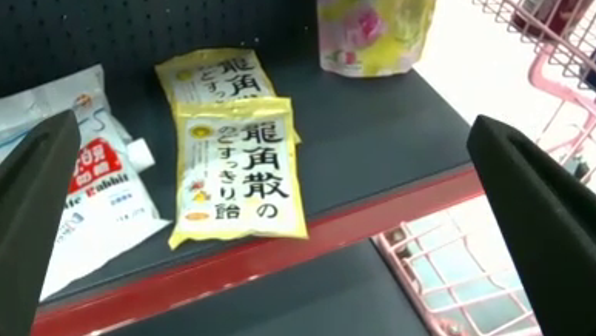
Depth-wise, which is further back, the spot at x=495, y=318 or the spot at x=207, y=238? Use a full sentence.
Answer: Of the spot at x=495, y=318 and the spot at x=207, y=238, the one farther from the camera is the spot at x=495, y=318.
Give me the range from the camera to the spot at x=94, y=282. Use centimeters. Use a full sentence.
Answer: The image puts the spot at x=94, y=282 at a depth of 43.7 centimetres.
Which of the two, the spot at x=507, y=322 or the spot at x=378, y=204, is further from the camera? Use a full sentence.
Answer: In terms of distance to the camera, between the spot at x=507, y=322 and the spot at x=378, y=204 the larger belongs to the spot at x=507, y=322.
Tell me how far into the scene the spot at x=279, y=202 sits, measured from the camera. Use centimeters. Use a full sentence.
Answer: The distance between the lens and the spot at x=279, y=202 is 48.7 centimetres.
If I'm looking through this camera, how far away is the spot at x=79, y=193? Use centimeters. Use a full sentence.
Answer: Relative to the camera, the spot at x=79, y=193 sits at a depth of 45.7 centimetres.
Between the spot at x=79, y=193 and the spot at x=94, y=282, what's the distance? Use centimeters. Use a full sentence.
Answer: Measured in 3D, the distance from the spot at x=79, y=193 to the spot at x=94, y=282 is 8.5 centimetres.
